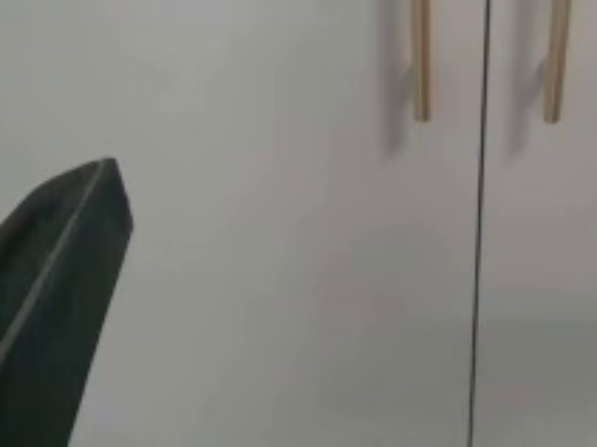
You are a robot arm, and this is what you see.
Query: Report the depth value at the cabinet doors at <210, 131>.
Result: 62.9cm.
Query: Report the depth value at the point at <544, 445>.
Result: 83.1cm.
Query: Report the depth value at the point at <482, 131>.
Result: 60.3cm.
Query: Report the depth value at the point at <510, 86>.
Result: 57.5cm.
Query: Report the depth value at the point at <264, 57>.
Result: 58.3cm.
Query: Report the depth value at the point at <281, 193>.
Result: 65.9cm.
